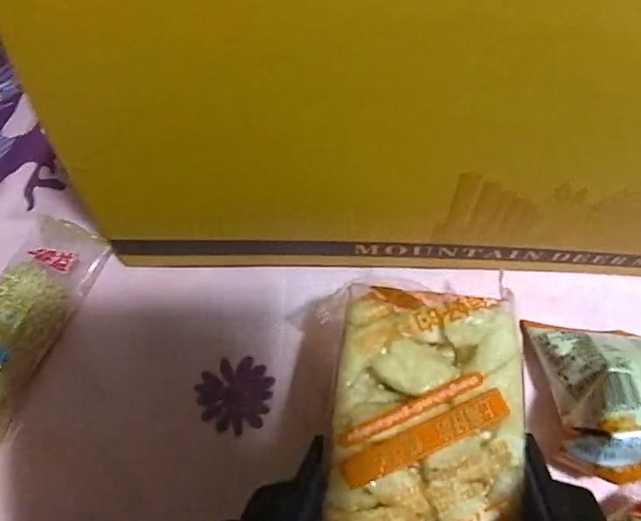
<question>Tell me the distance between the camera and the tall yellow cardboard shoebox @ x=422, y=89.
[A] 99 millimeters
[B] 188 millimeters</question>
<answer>[A] 99 millimeters</answer>
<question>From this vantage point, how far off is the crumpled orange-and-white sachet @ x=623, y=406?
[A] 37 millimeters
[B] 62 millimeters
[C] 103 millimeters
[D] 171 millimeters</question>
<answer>[C] 103 millimeters</answer>
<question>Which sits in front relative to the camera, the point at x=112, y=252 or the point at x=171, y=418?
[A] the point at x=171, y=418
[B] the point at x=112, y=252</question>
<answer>[A] the point at x=171, y=418</answer>
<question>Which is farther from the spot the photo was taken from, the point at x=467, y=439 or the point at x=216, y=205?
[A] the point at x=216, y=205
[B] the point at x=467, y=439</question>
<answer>[A] the point at x=216, y=205</answer>
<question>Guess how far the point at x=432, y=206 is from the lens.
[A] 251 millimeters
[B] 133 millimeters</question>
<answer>[B] 133 millimeters</answer>
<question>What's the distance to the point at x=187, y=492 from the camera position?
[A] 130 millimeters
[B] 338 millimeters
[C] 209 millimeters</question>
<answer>[A] 130 millimeters</answer>
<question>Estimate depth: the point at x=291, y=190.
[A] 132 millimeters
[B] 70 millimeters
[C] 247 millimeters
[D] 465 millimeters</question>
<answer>[A] 132 millimeters</answer>
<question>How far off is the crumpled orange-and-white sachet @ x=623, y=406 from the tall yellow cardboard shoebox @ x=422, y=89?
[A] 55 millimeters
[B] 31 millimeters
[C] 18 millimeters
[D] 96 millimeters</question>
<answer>[D] 96 millimeters</answer>
